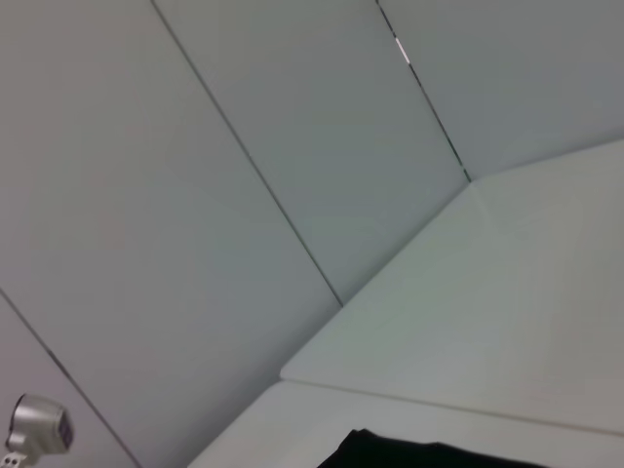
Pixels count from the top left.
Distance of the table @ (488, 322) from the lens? 68.3 cm
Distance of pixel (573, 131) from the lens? 98.1 cm
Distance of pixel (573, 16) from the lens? 87.9 cm
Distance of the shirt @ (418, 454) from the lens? 54.0 cm
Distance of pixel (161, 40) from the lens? 87.3 cm
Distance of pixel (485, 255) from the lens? 84.3 cm
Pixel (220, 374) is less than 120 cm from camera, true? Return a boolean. true
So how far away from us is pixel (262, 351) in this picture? 93.4 cm
